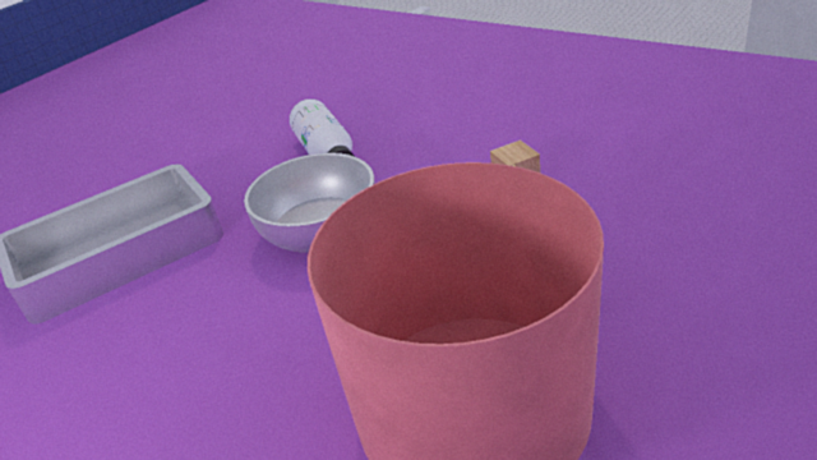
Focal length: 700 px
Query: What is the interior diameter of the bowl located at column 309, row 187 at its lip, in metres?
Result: 0.118
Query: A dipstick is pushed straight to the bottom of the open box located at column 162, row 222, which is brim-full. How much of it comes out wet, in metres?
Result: 0.035
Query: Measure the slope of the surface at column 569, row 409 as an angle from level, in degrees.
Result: 88
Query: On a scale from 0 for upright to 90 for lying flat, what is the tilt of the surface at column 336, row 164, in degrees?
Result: 4
